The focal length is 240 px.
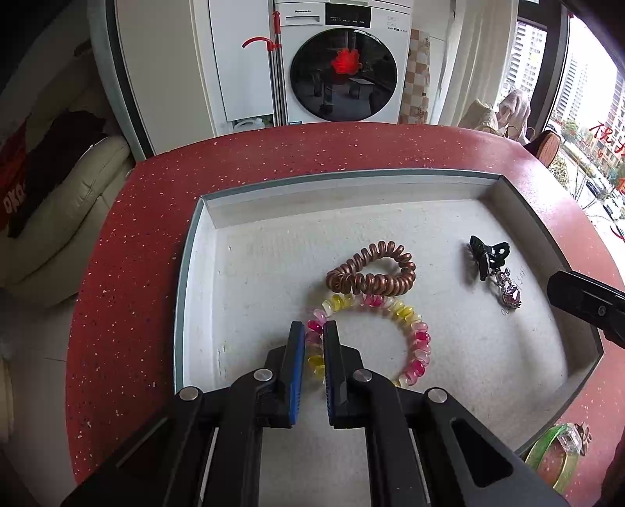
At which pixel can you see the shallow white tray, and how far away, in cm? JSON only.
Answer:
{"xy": [203, 280], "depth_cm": 14.6}

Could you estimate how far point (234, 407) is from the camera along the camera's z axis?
0.198ft

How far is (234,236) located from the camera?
17.9 cm

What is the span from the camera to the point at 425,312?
140 mm

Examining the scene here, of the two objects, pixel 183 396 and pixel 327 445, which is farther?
pixel 327 445

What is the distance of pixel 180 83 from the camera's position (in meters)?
0.509

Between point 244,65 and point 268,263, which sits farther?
point 244,65

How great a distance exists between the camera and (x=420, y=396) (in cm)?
6.9

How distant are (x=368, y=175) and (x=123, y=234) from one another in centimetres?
24.7

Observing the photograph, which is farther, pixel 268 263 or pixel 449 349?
pixel 268 263

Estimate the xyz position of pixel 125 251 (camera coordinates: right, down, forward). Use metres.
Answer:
(-0.184, -0.015, 0.181)

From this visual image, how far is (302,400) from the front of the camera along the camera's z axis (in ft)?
0.373

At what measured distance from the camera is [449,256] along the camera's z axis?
0.164 meters

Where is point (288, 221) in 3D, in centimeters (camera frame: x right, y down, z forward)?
(-2.1, -3.6, 18.6)

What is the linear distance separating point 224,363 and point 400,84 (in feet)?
4.227

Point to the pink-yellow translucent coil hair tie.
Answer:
[414,343]

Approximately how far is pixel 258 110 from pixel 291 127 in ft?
2.833

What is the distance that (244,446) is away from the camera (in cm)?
4.6

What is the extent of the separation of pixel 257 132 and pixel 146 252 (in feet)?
0.726
